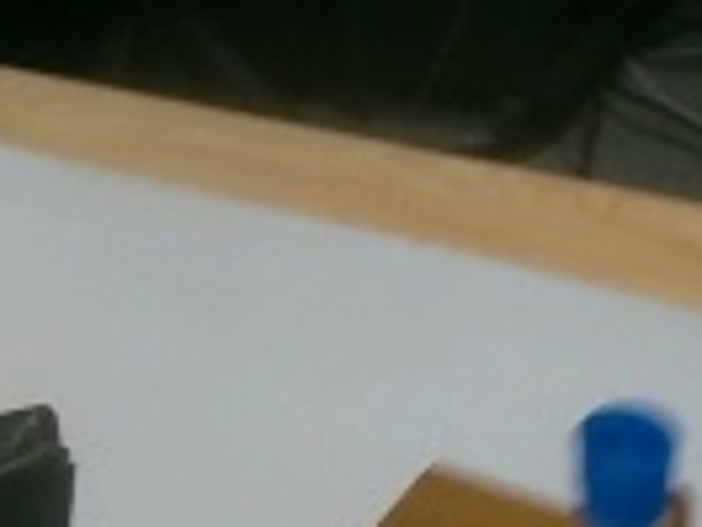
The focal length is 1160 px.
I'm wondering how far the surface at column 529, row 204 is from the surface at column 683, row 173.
1.26 m
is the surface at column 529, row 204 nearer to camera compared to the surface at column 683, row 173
yes
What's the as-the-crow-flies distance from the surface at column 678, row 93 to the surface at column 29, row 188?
1.54 m
